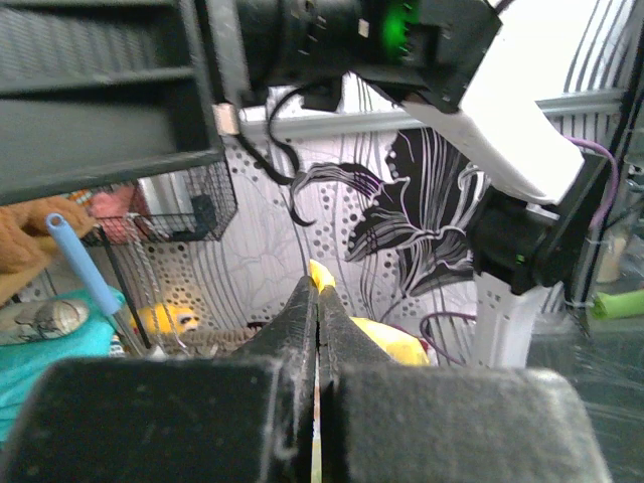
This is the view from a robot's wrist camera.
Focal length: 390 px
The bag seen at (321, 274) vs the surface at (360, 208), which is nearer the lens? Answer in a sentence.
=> That would be the bag seen at (321, 274).
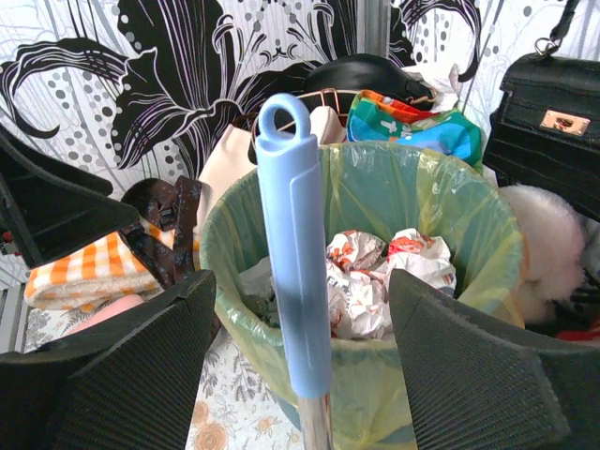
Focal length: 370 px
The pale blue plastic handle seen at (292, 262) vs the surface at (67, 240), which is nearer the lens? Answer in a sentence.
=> That would be the pale blue plastic handle seen at (292, 262).
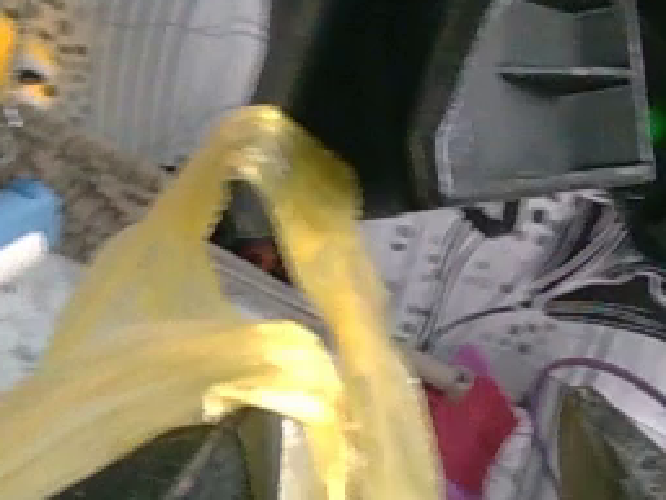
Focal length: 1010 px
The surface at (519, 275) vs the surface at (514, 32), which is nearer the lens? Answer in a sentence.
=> That would be the surface at (514, 32).
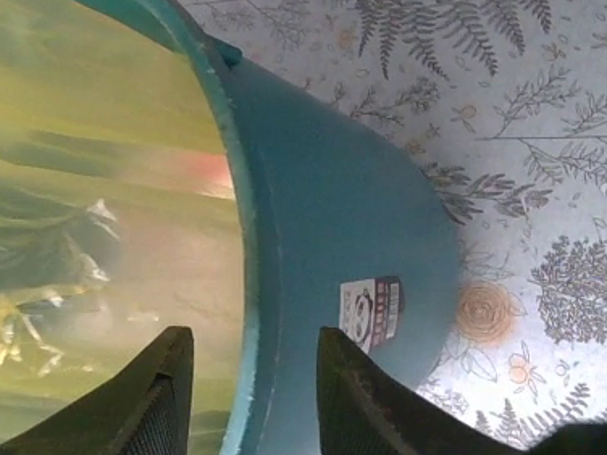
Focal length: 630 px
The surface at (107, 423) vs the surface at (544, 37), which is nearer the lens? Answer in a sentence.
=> That would be the surface at (107, 423).
